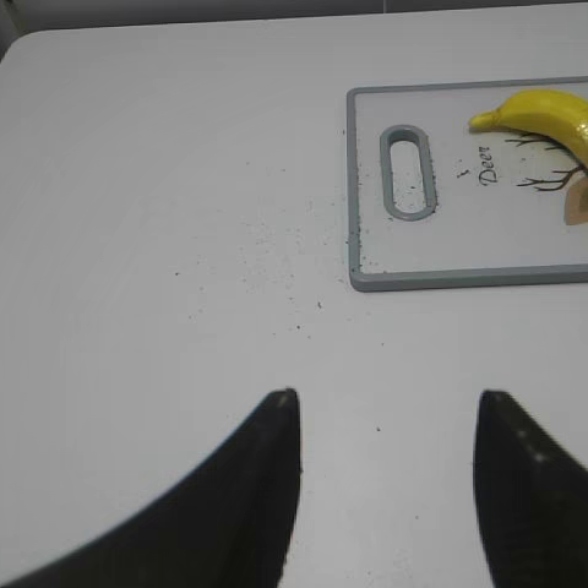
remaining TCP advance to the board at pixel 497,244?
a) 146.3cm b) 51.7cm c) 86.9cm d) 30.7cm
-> d) 30.7cm
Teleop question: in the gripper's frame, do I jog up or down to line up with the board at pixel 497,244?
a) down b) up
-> a) down
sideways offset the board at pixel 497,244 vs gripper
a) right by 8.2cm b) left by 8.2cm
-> a) right by 8.2cm
